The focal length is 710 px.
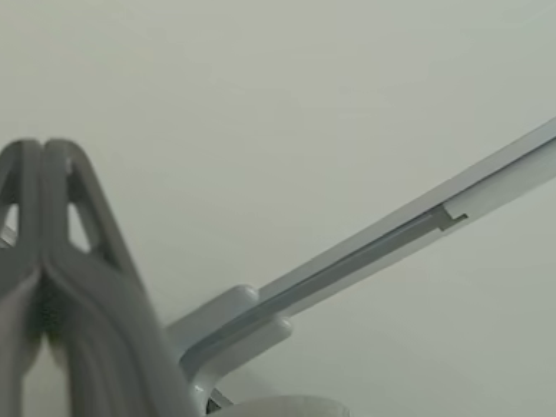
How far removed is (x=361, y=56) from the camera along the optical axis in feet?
2.586

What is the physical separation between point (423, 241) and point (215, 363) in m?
0.330

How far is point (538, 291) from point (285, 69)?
0.491 metres

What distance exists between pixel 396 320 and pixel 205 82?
1.529 feet

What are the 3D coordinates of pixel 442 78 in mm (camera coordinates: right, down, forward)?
(171, -143, 825)

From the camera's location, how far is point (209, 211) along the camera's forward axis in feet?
2.913

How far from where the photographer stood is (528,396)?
3.956 feet

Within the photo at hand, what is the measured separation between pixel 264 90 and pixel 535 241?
16.35 inches

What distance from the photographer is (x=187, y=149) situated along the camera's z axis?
0.822 meters

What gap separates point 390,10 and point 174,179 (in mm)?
301

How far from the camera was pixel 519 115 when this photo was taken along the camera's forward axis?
878 millimetres

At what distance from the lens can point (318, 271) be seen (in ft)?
3.226

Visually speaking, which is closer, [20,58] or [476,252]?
[20,58]

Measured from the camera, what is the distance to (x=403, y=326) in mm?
1073

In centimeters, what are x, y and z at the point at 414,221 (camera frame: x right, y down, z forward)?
(16.1, 1.2, 96.0)

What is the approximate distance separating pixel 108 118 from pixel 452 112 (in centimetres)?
38.1

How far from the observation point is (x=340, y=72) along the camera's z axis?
0.795 metres

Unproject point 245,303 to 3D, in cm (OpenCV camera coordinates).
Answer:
(-4.5, 12.6, 99.4)

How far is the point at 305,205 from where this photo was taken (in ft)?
2.979
